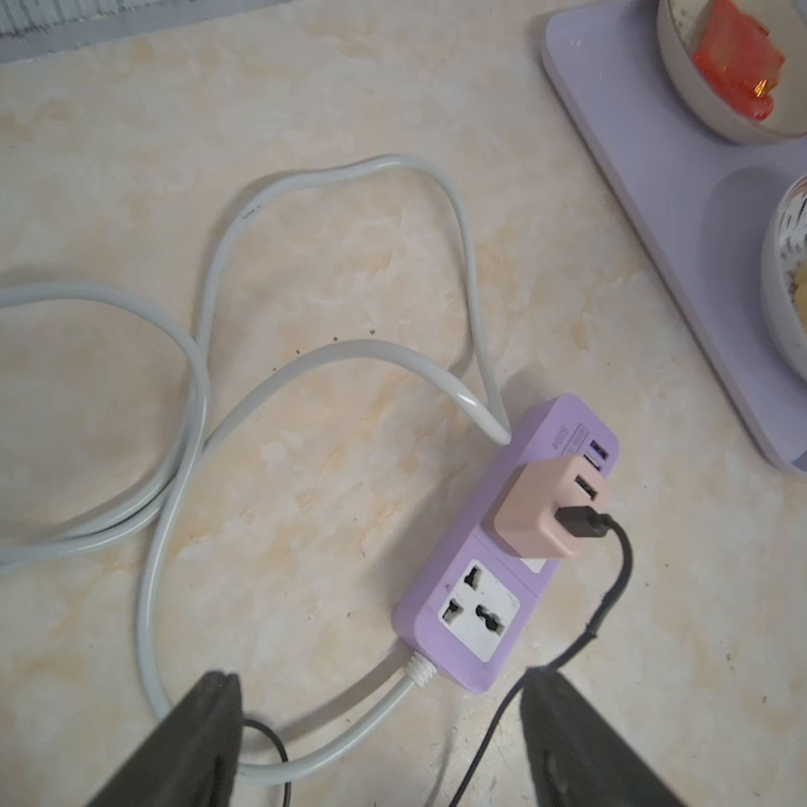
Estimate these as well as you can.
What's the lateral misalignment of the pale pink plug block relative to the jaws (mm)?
Right: 90mm
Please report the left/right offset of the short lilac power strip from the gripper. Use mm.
Right: 49mm
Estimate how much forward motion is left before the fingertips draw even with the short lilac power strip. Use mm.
90mm
